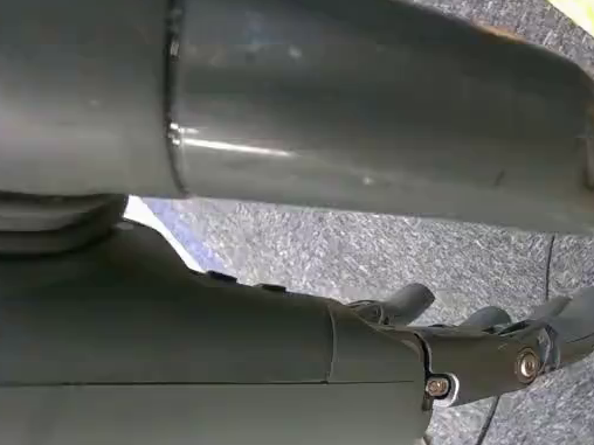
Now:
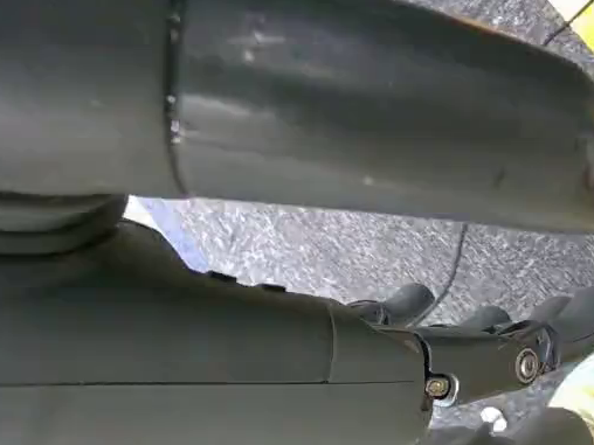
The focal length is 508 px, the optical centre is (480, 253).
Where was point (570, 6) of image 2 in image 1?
out of view
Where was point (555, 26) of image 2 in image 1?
out of view
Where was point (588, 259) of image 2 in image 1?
out of view
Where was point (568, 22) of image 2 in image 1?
out of view
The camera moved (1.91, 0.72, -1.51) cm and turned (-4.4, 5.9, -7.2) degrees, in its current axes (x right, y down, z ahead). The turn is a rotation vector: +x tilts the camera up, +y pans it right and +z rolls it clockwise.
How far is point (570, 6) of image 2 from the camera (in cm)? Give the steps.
Same point in image 1: out of view, so can't triangulate
Depth by eye ≈ 59.9 cm
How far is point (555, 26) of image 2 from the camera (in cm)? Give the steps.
Same point in image 1: out of view, so can't triangulate
Depth by eye ≈ 61.6 cm
